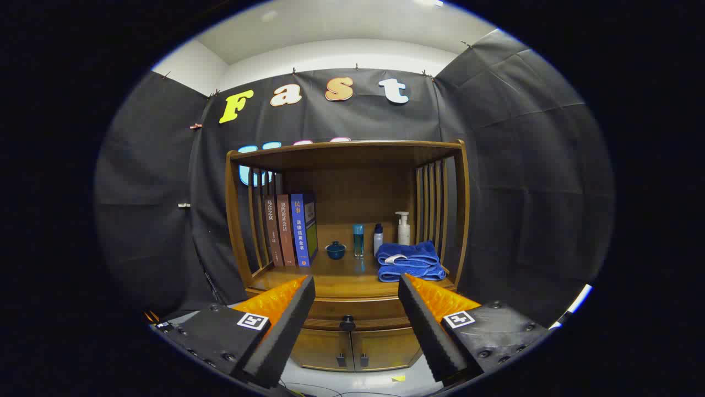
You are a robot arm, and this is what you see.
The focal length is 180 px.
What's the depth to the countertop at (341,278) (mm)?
469 mm
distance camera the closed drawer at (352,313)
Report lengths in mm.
375 mm
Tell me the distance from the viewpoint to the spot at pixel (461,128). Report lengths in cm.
91.3 cm
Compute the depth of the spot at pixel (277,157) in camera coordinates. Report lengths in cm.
40.1 cm
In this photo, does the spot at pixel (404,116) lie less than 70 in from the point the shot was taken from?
yep
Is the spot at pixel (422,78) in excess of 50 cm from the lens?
yep
